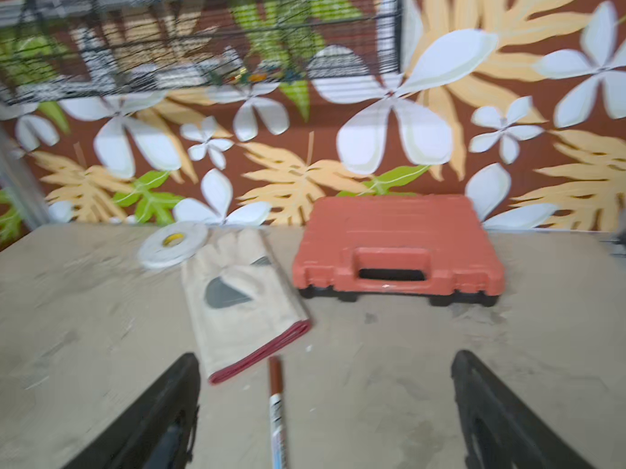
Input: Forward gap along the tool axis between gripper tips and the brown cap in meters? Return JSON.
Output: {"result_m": 0.176}
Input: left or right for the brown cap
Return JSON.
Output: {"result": "left"}
